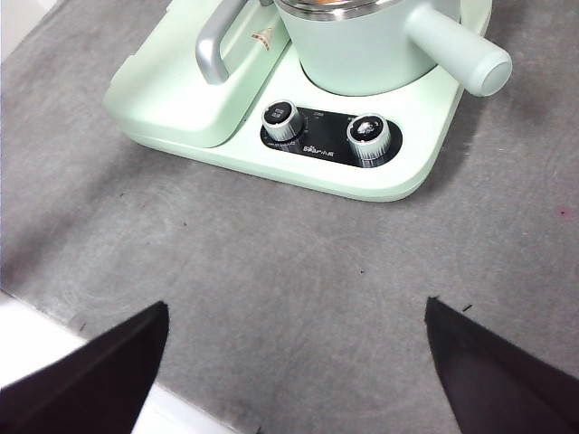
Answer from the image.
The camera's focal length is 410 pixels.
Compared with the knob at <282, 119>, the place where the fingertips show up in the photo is lower.
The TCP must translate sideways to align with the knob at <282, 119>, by 1.3 cm left.
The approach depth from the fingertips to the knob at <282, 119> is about 26.3 cm.
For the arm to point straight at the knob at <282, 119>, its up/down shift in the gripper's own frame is 2.1 cm up.
